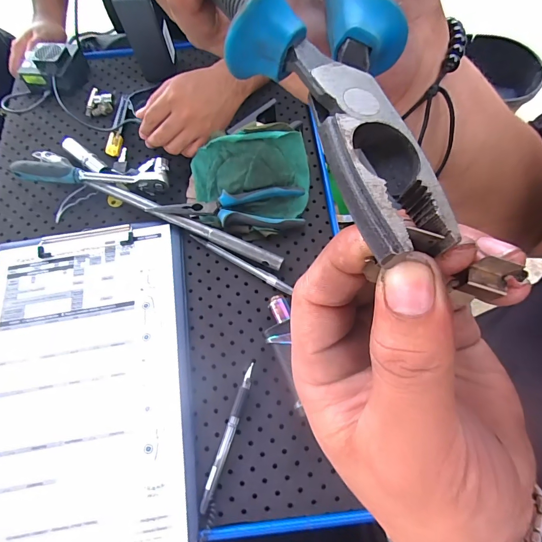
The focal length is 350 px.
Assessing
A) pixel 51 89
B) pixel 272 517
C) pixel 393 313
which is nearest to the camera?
pixel 393 313

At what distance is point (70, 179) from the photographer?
44.5 centimetres

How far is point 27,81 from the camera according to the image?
1.741 feet

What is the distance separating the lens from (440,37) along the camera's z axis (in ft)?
0.530

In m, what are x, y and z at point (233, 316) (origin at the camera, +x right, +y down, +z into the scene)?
(-0.043, 0.052, 0.406)

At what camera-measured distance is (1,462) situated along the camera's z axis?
349mm

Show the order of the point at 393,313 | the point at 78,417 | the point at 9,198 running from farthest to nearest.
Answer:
the point at 9,198, the point at 78,417, the point at 393,313

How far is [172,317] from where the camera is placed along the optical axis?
0.402 metres

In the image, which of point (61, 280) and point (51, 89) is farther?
point (51, 89)

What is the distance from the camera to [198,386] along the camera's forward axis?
38.1 centimetres

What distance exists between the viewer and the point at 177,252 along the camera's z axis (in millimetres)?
436

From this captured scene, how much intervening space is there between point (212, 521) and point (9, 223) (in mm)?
433

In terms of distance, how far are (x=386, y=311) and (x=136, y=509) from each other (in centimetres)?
34.5

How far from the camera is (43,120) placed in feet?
1.752

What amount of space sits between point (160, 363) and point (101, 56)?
20.77 inches

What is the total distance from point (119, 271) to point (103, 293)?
0.032 metres

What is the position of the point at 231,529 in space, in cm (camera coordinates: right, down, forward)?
(-3.6, 23.5, 32.7)

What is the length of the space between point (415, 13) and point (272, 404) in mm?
338

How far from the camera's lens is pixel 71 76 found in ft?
1.773

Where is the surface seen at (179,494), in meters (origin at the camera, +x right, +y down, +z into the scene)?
(-0.085, 0.208, 0.335)

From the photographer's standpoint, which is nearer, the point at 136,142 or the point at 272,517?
the point at 272,517

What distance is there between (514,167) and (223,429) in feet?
1.098

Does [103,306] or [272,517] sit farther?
[103,306]
